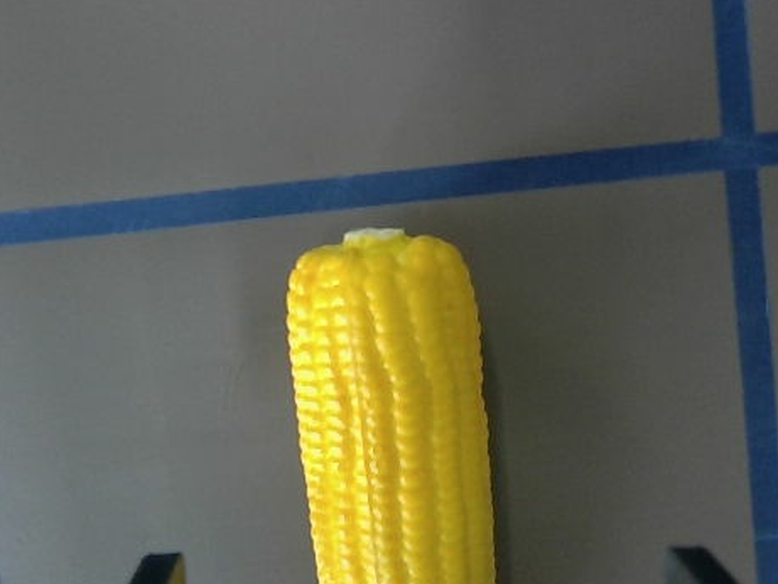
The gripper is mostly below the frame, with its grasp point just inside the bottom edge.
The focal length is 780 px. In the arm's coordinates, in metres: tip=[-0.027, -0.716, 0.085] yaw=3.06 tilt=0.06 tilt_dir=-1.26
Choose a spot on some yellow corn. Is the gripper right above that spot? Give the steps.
Yellow corn: pixel (383, 323)
Going straight down, the gripper lands at: (409, 508)
Offset right in the image: about -0.006 m
Offset up in the image: about 0.047 m
Image right, in the arm's axes = (cos(yaw), sin(yaw)) = (cos(3.06), sin(3.06)) = (-0.997, 0.082)
Image up, in the arm's axes = (-sin(yaw), cos(yaw)) = (-0.082, -0.997)
Move = offset right * image right + offset up * image up = -0.006 * (-0.997, 0.082) + 0.047 * (-0.082, -0.997) = (0.002, -0.047) m
Goal = tip + move = (-0.027, -0.716) + (0.002, -0.047) = (-0.025, -0.763) m
Length of the move = sqrt(0.002^2 + (-0.047)^2) = 0.047 m
Lined up (within 0.02 m)? 0.047 >= 0.02, so no
